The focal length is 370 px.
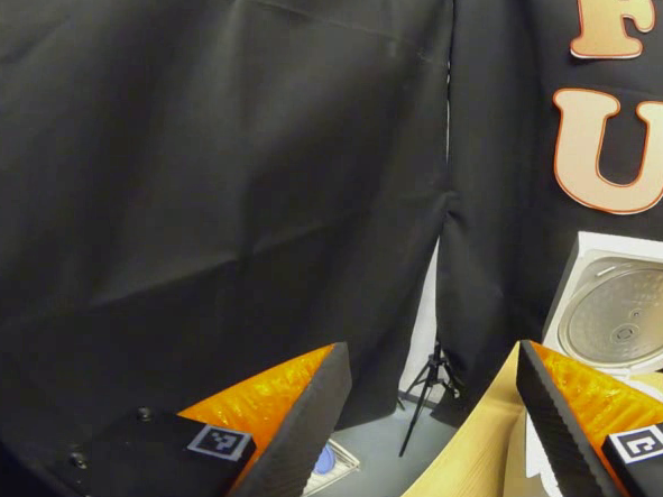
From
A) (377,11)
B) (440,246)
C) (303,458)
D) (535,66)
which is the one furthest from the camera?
(440,246)

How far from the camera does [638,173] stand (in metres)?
0.539

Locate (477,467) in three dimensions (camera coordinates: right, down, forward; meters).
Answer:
(0.197, 0.424, 0.457)

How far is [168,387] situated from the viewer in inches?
16.50

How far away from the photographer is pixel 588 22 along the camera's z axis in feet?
1.662

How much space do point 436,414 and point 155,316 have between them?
1442 millimetres

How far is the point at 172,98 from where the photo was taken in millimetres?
328

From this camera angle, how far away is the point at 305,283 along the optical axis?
24.50 inches

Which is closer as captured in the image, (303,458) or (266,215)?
(303,458)

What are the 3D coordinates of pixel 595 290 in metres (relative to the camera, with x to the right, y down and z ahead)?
(0.309, 0.070, 0.345)

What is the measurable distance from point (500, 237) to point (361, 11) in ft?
2.386

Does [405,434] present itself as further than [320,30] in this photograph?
Yes

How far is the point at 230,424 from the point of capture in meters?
0.099

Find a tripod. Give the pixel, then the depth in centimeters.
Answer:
(429, 377), 128.9 centimeters

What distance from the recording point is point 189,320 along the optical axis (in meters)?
0.428

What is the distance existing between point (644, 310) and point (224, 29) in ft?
2.160

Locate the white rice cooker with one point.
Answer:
(540, 479)

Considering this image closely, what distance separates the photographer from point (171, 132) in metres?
0.342

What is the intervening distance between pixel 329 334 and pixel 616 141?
31.15 inches
